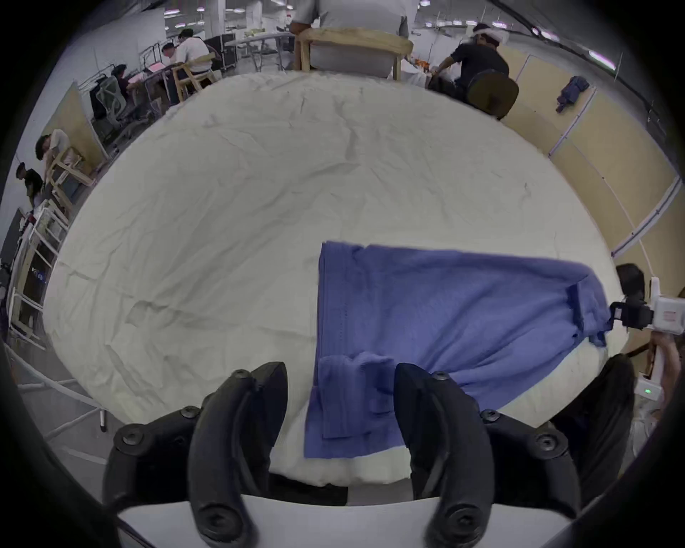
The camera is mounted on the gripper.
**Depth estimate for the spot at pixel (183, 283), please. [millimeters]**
~151 mm

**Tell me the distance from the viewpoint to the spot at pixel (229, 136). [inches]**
~10.1 in

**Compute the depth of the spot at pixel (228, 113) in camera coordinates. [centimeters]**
~30.4 cm

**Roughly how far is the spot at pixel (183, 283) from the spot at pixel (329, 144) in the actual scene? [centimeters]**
~26.0 cm

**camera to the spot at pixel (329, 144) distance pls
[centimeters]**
~25.9 cm

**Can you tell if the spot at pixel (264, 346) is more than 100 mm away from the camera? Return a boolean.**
true

